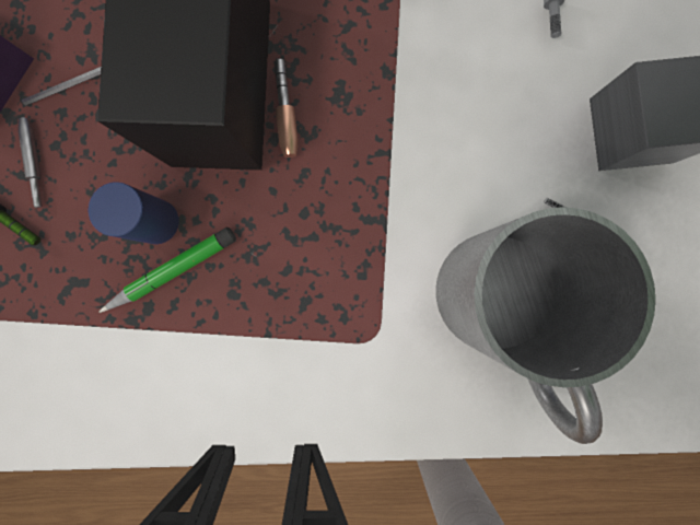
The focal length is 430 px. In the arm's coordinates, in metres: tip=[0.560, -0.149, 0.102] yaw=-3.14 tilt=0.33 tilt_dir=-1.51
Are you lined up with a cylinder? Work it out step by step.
Cylinder: pixel (132, 214)
Spot straight below the gripper: (317, 355)
Error right in the image ≈ -0.088 m
Error up in the image ≈ 0.078 m
Image right, in the arm's axes = (cos(yaw), sin(yaw)) = (cos(-3.14), sin(-3.14)) = (-1.000, -0.002)
Image up, in the arm's axes = (-sin(yaw), cos(yaw)) = (0.002, -1.000)
Move = error right * image right + error up * image up = -0.088 * (-1.000, -0.002) + 0.078 * (0.002, -1.000) = (0.088, -0.078) m
Target = tip + move = (0.560, -0.149) + (0.088, -0.078) = (0.648, -0.227) m
Distance to move = sqrt(0.088^2 + (-0.078)^2) = 0.118 m
Lined up (within 0.02 m)? 0.118 >= 0.02, so no
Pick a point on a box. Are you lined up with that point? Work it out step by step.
Box: pixel (187, 79)
Spot straight below the gripper: (317, 355)
Error right in the image ≈ -0.049 m
Error up in the image ≈ 0.132 m
Image right, in the arm's axes = (cos(yaw), sin(yaw)) = (cos(-3.14), sin(-3.14)) = (-1.000, -0.002)
Image up, in the arm's axes = (-sin(yaw), cos(yaw)) = (0.002, -1.000)
Move = error right * image right + error up * image up = -0.049 * (-1.000, -0.002) + 0.132 * (0.002, -1.000) = (0.049, -0.132) m
Target = tip + move = (0.560, -0.149) + (0.049, -0.132) = (0.609, -0.281) m
Distance to move = sqrt(0.049^2 + (-0.132)^2) = 0.141 m
Lined up (within 0.02 m)? 0.141 >= 0.02, so no
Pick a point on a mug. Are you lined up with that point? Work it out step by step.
Mug: pixel (552, 305)
Spot straight below the gripper: (317, 355)
Error right in the image ≈ 0.137 m
Error up in the image ≈ 0.029 m
Image right, in the arm's axes = (cos(yaw), sin(yaw)) = (cos(-3.14), sin(-3.14)) = (-1.000, -0.002)
Image up, in the arm's axes = (-sin(yaw), cos(yaw)) = (0.002, -1.000)
Move = error right * image right + error up * image up = 0.137 * (-1.000, -0.002) + 0.029 * (0.002, -1.000) = (-0.137, -0.029) m
Target = tip + move = (0.560, -0.149) + (-0.137, -0.029) = (0.423, -0.178) m
Distance to move = sqrt((-0.137)^2 + (-0.029)^2) = 0.140 m
Lined up (within 0.02 m)? 0.140 >= 0.02, so no
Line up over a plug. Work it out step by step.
Plug: pixel (284, 114)
Spot straight below the gripper: (317, 355)
Error right in the image ≈ -0.018 m
Error up in the image ≈ 0.141 m
Image right, in the arm's axes = (cos(yaw), sin(yaw)) = (cos(-3.14), sin(-3.14)) = (-1.000, -0.002)
Image up, in the arm's axes = (-sin(yaw), cos(yaw)) = (0.002, -1.000)
Move = error right * image right + error up * image up = -0.018 * (-1.000, -0.002) + 0.141 * (0.002, -1.000) = (0.018, -0.141) m
Target = tip + move = (0.560, -0.149) + (0.018, -0.141) = (0.578, -0.290) m
Distance to move = sqrt(0.018^2 + (-0.141)^2) = 0.142 m
Lined up already (within 0.02 m)? 0.142 >= 0.02, so no
